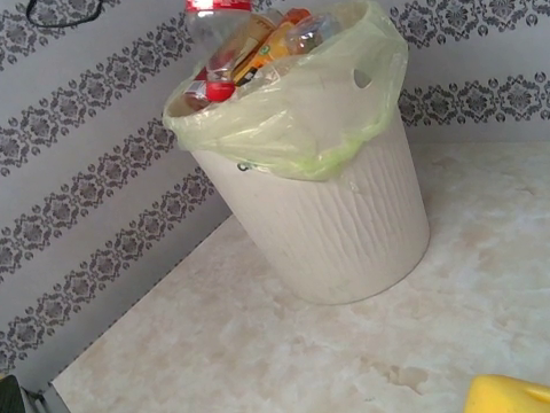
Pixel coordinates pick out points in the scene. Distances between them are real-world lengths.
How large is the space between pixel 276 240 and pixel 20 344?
1.726 ft

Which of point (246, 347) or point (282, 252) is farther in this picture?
point (246, 347)

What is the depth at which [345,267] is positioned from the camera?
1.768 ft

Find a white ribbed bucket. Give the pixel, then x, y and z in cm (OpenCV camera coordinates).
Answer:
(332, 223), at (6.3, 1.9, 50.0)

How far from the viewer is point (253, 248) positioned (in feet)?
2.569

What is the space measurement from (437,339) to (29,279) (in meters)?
0.649

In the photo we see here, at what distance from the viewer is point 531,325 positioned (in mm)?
448

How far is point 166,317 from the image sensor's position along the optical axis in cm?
72.7

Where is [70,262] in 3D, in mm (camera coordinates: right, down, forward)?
(-369, 100, 784)

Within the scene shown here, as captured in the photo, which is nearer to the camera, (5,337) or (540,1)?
(540,1)

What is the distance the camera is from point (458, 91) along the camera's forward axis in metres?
0.715

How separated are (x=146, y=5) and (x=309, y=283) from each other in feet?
1.995

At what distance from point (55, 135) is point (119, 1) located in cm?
26.9

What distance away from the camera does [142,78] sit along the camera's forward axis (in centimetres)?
84.3

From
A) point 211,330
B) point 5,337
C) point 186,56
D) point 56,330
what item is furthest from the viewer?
point 186,56

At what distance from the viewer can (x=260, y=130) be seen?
1.425 ft

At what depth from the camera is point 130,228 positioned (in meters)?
0.854

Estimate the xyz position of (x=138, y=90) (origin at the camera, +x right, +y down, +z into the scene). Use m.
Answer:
(-0.258, -0.218, 0.840)
